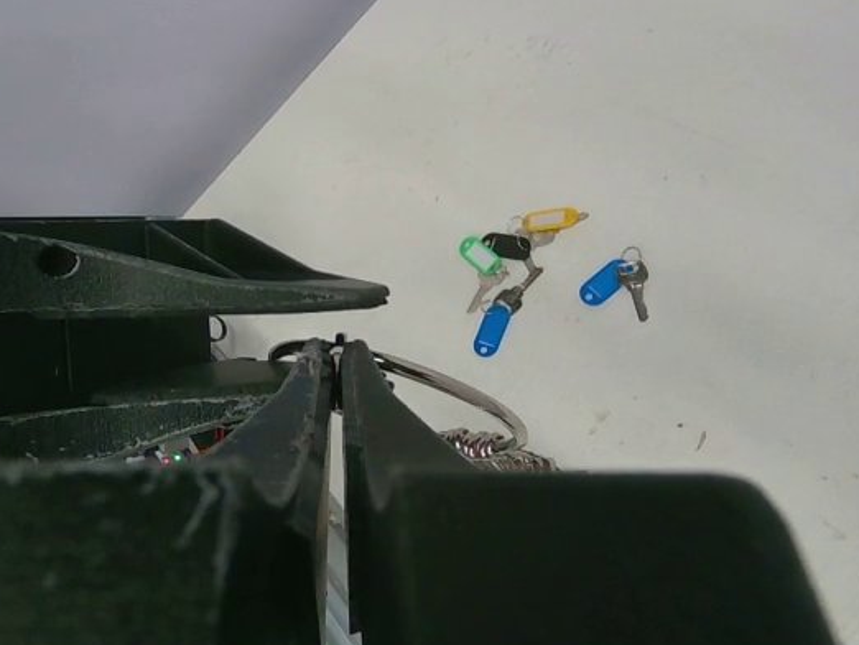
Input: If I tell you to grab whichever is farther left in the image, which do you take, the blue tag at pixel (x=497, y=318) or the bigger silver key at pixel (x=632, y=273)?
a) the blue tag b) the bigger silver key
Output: a
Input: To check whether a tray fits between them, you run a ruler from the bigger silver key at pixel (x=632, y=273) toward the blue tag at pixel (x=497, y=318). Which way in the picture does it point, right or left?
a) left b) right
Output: a
